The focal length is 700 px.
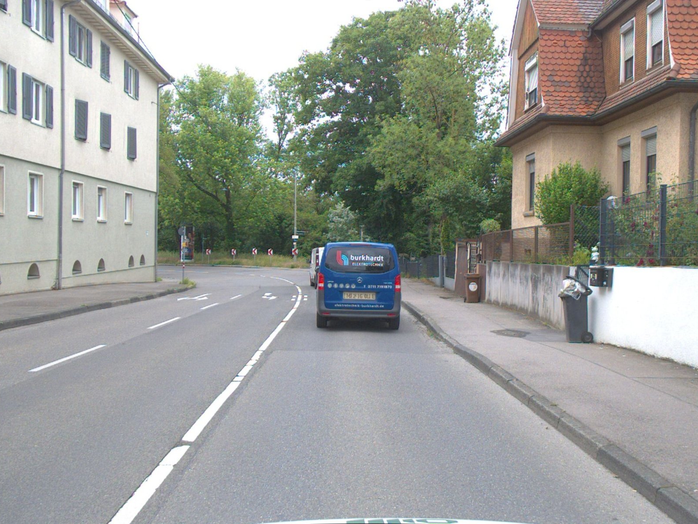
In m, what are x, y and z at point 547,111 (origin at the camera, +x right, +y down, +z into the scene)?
(5.48, -3.96, 19.32)

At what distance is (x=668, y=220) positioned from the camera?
38.0ft

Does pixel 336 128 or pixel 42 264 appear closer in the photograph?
pixel 42 264

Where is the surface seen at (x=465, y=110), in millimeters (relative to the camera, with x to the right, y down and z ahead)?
(4956, -6145, 29782)

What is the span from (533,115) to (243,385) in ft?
49.7

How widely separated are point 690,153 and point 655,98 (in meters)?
1.63

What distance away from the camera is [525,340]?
1270 cm

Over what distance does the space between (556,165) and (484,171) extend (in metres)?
9.11

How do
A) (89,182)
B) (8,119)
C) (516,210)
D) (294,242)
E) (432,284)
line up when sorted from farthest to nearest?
(294,242)
(432,284)
(89,182)
(516,210)
(8,119)

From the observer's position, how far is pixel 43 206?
24.8 m

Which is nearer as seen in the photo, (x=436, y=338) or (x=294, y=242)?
(x=436, y=338)

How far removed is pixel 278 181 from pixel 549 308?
5696cm

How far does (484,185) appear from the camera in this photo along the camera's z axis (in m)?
29.0

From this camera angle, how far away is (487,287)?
72.1 feet

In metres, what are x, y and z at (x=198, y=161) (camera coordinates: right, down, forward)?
(-14.12, -8.95, 66.47)

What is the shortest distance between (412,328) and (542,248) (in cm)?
372

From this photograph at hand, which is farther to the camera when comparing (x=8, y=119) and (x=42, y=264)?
(x=42, y=264)

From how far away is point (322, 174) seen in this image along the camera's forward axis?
45071 millimetres

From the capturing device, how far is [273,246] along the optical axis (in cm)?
7295

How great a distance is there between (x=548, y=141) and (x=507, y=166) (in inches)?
294

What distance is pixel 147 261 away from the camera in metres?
38.2

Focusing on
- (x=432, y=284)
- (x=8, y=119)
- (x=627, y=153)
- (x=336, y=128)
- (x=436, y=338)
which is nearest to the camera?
(x=436, y=338)

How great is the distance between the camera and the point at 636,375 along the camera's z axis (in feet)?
28.4
